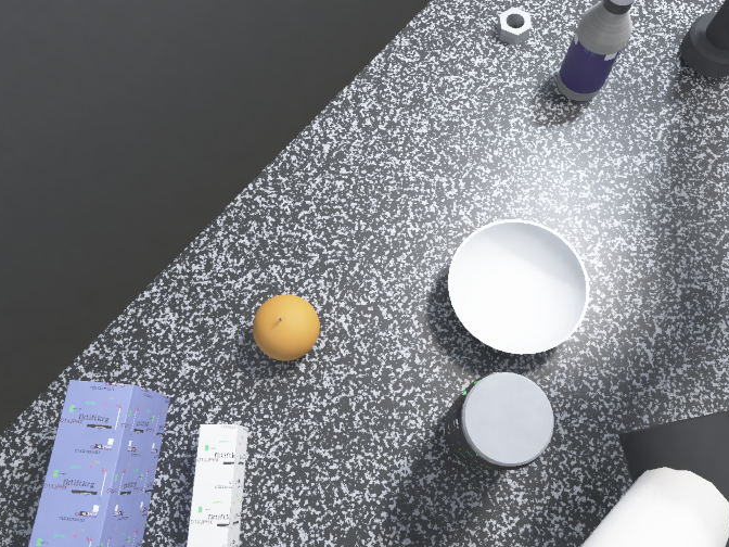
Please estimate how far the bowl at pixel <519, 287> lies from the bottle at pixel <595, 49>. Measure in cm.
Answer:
27.8 centimetres
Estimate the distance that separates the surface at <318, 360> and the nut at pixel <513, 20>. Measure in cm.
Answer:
50.8 centimetres
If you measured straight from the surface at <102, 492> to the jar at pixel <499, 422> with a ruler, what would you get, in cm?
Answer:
34.4 centimetres
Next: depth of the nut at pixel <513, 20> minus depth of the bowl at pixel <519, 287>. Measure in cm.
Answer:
11.1 centimetres
